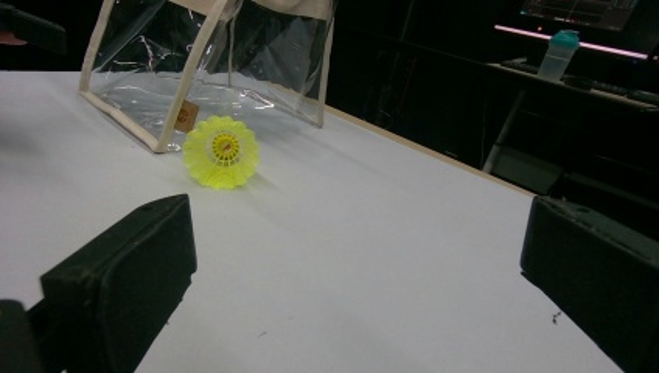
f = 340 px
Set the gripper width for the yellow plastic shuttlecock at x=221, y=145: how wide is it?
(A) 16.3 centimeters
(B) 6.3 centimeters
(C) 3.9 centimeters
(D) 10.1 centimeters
B
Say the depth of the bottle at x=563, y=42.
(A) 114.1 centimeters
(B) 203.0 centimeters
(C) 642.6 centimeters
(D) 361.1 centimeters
A
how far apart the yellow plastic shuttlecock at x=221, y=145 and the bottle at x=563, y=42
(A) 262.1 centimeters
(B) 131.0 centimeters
B
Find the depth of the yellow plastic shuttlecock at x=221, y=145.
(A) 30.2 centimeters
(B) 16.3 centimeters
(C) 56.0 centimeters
A
